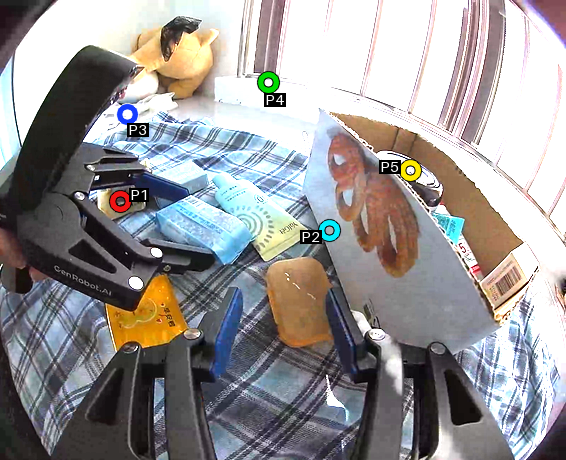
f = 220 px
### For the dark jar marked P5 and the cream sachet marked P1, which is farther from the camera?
the cream sachet

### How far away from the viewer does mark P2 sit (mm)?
174 millimetres

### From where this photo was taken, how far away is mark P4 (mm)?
467 millimetres

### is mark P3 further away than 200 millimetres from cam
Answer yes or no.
yes

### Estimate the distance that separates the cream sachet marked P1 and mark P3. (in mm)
526 millimetres

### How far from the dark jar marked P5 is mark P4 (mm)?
517 millimetres

